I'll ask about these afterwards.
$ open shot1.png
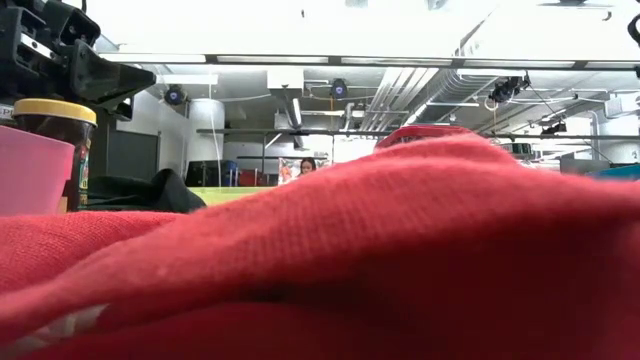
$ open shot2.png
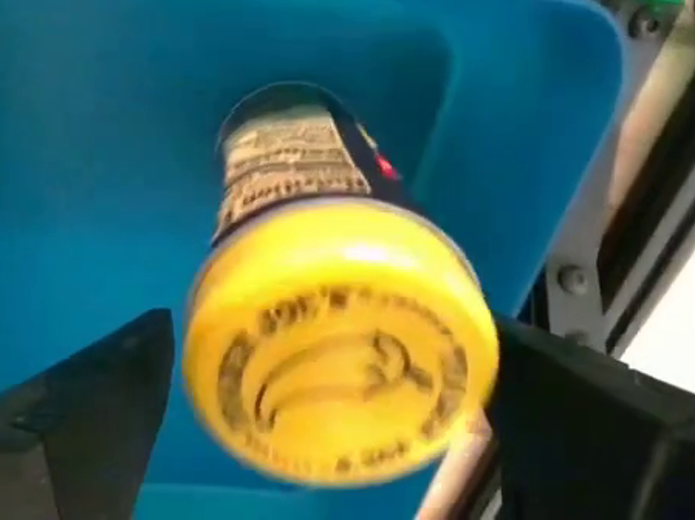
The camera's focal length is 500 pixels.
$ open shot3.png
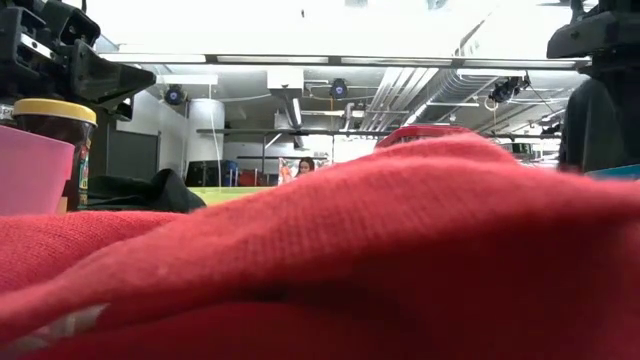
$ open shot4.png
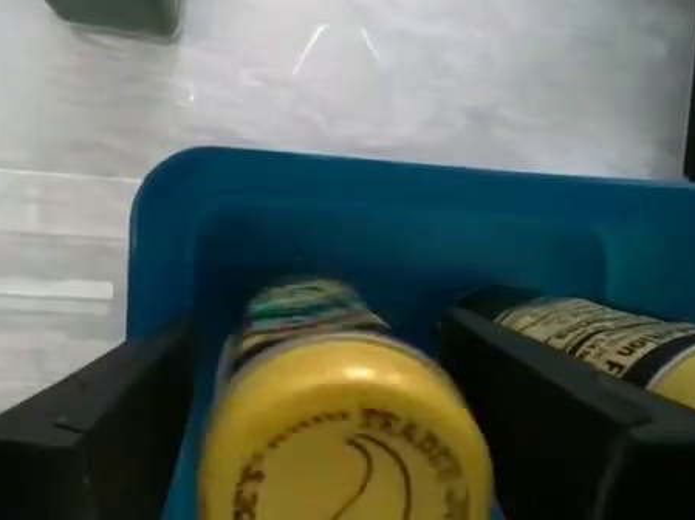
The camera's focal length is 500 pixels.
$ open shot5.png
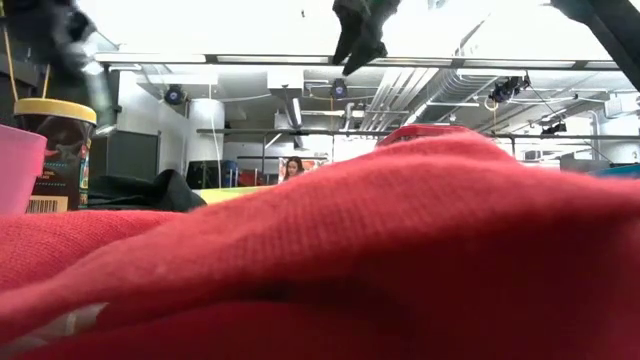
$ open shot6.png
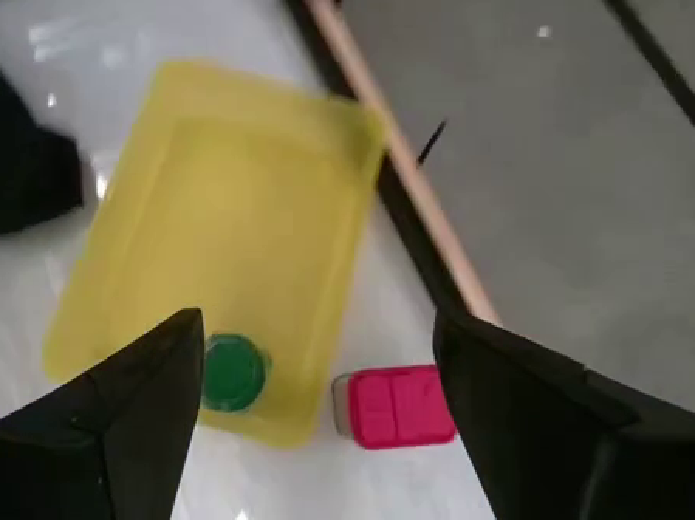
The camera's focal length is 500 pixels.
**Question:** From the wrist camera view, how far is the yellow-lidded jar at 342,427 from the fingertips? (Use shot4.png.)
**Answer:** about 1.6 inches

